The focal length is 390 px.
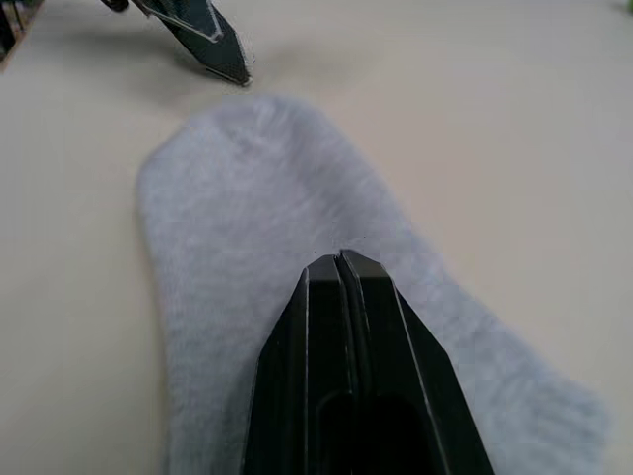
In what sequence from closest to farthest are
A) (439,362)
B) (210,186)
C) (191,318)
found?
(439,362), (191,318), (210,186)

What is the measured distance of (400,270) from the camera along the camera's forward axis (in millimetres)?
100

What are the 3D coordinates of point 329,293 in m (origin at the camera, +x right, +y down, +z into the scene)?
(0.002, 0.011, 0.072)

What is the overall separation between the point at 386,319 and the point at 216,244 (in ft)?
0.18

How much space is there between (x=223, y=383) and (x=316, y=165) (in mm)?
74

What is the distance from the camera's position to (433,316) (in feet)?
0.30

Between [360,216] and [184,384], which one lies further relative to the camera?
[360,216]

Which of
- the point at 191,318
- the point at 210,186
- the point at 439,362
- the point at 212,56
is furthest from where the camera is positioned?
the point at 212,56

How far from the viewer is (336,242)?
4.26 inches

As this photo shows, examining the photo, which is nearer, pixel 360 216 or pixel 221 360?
pixel 221 360

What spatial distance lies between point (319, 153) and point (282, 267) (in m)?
0.05

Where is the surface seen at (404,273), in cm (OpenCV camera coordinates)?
(2.2, 1.0, 9.9)

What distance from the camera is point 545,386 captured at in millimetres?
80

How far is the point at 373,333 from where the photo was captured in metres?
0.06

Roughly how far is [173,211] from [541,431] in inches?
4.00

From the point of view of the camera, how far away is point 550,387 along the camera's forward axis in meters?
0.08

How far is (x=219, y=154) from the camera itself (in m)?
0.13

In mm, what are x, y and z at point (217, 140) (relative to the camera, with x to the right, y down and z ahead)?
(-35, -32, 135)

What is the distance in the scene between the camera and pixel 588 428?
0.07m

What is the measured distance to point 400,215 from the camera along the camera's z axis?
11.7cm

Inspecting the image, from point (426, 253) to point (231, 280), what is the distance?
0.05m

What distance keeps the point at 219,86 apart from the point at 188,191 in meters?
0.12

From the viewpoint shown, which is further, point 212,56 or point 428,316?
point 212,56
